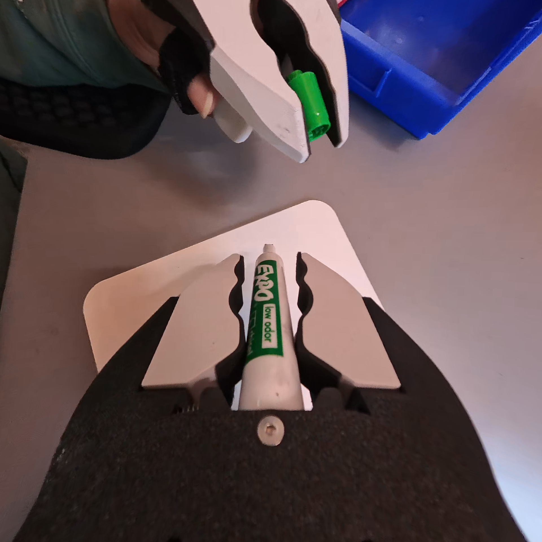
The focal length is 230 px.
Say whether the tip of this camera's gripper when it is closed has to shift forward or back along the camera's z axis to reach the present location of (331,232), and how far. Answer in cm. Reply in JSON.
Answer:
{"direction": "forward", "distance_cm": 6.0}

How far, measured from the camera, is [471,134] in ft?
0.752

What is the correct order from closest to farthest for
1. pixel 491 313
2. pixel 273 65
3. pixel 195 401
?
pixel 195 401, pixel 273 65, pixel 491 313

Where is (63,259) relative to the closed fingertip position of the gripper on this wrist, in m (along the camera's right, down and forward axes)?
(-0.181, -0.002, 0.054)

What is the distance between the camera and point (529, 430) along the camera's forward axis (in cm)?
17.1

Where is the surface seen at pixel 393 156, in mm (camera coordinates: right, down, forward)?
(120, -113, 223)

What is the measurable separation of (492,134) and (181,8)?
29.6 centimetres

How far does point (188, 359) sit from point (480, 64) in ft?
1.298

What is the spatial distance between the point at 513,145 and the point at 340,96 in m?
0.242

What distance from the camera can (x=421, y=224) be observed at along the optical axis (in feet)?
0.681

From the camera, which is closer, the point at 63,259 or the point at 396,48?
the point at 63,259

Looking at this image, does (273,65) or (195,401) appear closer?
(195,401)

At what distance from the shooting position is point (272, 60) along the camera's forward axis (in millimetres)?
97

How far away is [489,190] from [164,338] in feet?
0.974

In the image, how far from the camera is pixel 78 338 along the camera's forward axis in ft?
0.604

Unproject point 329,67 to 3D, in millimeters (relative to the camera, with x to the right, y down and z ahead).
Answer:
(27, -95, 107)

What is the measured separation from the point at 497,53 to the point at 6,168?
51.2 cm

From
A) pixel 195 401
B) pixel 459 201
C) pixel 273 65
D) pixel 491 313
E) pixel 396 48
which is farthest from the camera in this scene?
pixel 396 48

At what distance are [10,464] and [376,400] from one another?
0.263 m

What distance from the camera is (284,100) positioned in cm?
9.7

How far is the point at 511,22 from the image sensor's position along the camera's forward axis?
0.848 ft

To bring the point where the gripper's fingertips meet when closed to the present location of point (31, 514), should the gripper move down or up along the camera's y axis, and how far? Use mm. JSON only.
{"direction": "down", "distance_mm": 53}

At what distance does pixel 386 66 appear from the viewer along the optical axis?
185 mm

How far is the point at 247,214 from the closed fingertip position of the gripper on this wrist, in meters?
0.080

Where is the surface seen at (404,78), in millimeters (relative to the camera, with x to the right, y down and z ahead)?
(107, -154, 182)

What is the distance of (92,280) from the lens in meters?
0.195

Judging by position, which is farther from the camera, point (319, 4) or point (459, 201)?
point (459, 201)
